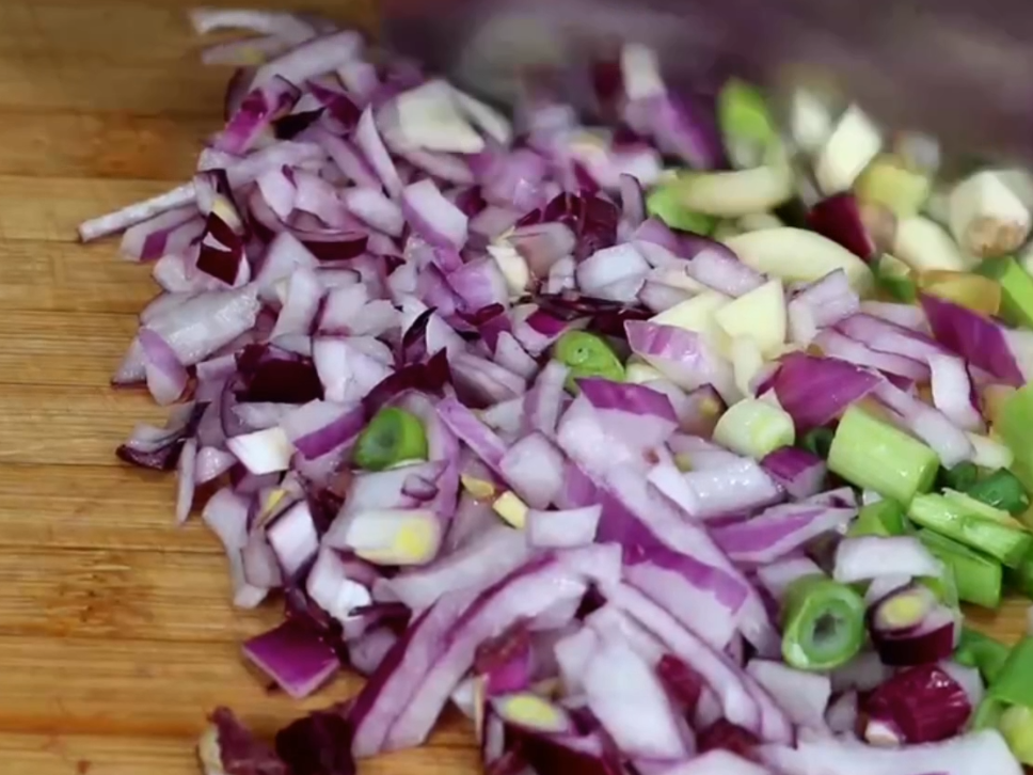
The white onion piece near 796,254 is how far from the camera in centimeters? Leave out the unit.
34.6
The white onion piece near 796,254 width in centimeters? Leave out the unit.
0.8
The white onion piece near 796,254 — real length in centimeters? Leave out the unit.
2.2
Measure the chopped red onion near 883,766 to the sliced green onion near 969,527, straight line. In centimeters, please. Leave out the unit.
4.2
